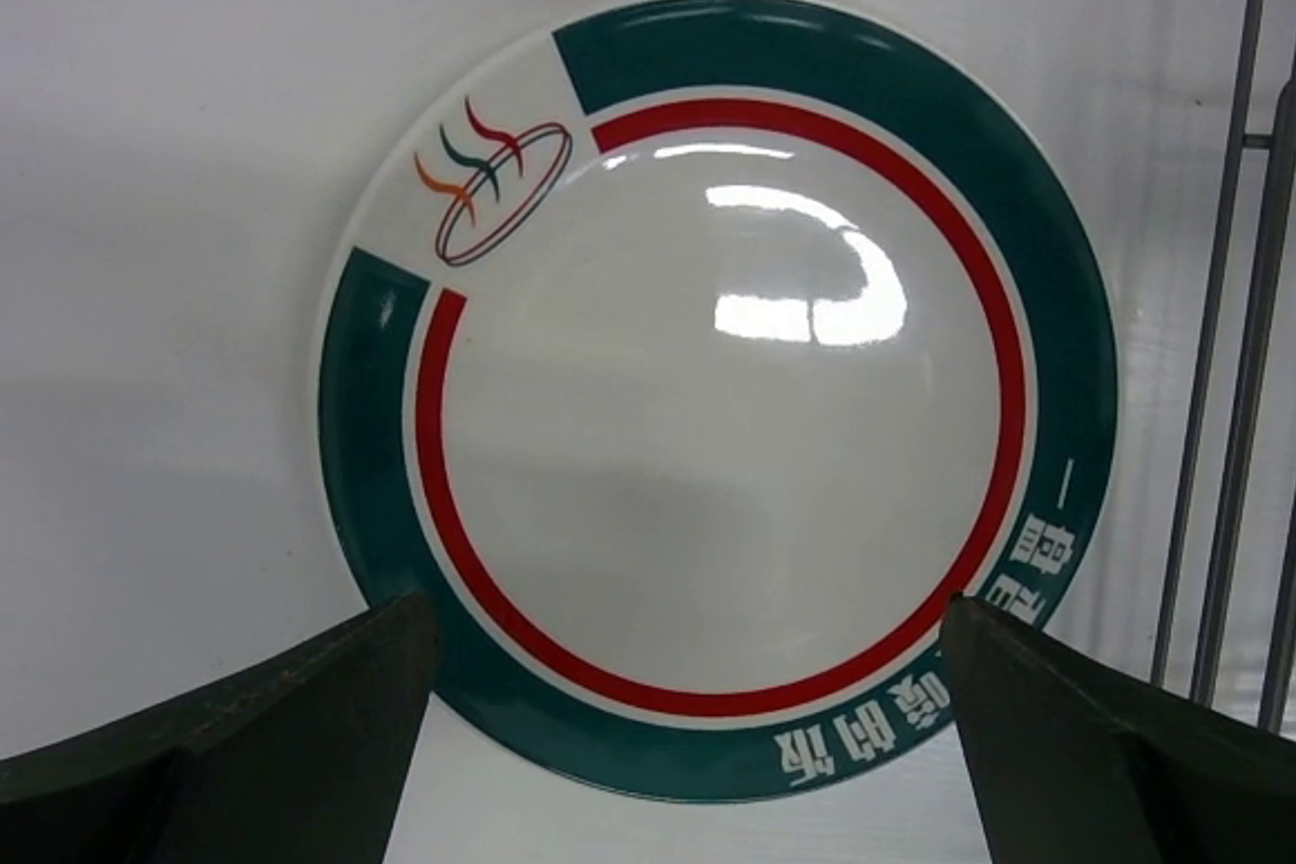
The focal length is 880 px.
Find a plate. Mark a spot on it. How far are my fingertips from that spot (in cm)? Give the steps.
Where the fingertips would meet: pixel (683, 617), depth ~ 14.9 cm
Plate: pixel (718, 367), depth ~ 22.4 cm
Forward = object depth - fingertip depth = 22.4 - 14.9 = 7.5 cm
Right of the fingertips ~ 0.5 cm
Down from the fingertips ~ -5.4 cm
Straight-line distance = sqrt(forward**2 + right**2 + down**2) = sqrt(7.5**2 + 0.5**2 + (-5.4)**2) = 9.3 cm
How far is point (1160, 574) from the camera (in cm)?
25.8
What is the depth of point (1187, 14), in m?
0.222
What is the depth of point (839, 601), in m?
0.242
